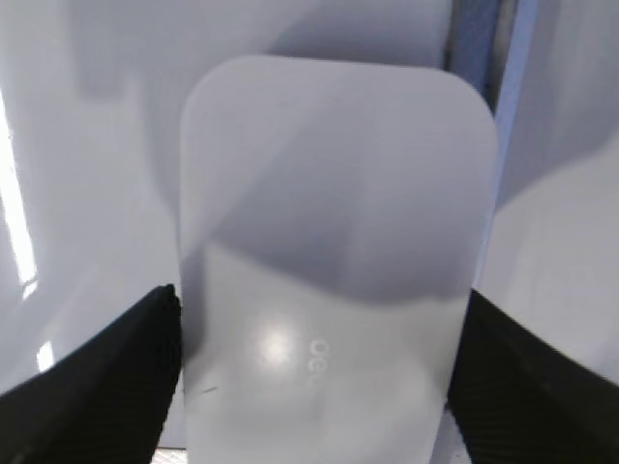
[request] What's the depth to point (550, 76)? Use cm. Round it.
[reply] 12 cm
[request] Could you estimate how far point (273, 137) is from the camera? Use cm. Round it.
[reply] 9 cm
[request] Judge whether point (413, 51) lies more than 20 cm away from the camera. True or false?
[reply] False
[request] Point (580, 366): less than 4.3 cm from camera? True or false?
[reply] False
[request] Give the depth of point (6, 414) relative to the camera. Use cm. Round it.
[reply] 7 cm
